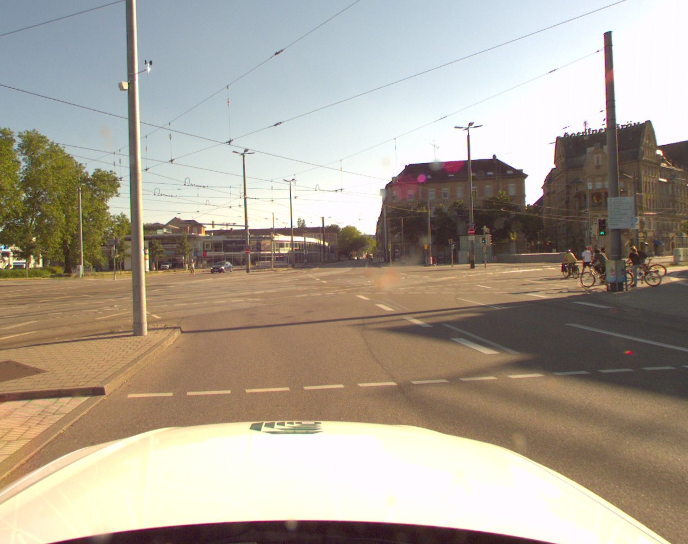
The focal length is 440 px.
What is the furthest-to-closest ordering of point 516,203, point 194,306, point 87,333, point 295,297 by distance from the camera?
point 516,203 → point 295,297 → point 194,306 → point 87,333

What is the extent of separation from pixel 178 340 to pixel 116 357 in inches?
79.2

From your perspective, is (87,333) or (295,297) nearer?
(87,333)

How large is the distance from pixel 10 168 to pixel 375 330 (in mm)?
52715

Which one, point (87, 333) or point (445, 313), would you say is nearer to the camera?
point (87, 333)

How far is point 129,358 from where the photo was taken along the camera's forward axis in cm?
612

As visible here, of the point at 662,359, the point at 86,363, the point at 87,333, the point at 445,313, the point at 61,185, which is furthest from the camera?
the point at 61,185

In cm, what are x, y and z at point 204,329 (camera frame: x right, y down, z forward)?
(-316, 127, 941)

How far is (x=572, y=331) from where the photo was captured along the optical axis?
1009cm

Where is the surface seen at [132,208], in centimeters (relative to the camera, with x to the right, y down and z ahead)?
(-411, -121, 788)

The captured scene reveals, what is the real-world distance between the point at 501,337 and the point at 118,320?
30.0 feet

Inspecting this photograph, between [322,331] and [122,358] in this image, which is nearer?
[122,358]

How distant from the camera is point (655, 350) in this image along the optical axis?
26.8ft

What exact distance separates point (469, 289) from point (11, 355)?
59.0 feet

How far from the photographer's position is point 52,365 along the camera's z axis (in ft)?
18.3

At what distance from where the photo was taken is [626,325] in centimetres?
1102

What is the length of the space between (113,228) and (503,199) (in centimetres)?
6365

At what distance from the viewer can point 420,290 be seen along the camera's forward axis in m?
19.8

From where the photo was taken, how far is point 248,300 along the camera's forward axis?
16.2m

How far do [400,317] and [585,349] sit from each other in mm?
4663

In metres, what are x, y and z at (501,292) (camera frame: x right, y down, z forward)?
(6.27, 0.80, 19.23)

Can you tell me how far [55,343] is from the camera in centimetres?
718

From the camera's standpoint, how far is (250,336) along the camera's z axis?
8.77m
